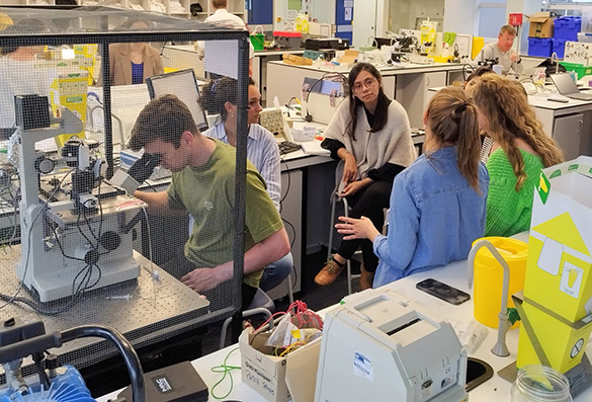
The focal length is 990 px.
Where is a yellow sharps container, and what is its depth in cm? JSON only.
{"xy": [496, 277], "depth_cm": 269.3}
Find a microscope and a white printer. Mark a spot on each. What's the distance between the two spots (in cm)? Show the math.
Microscope: pixel (73, 219), depth ~ 257.3 cm
White printer: pixel (388, 353), depth ~ 212.0 cm
Gap in the image plane ~ 82.3 cm
Depth gap = 257.3 - 212.0 = 45.3 cm
Distance = sqrt(gap in the image plane**2 + depth gap**2) = sqrt(82.3**2 + 45.3**2) = 93.9 cm
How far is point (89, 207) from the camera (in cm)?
258.1
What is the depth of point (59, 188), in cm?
255.5
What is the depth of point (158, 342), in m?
2.725
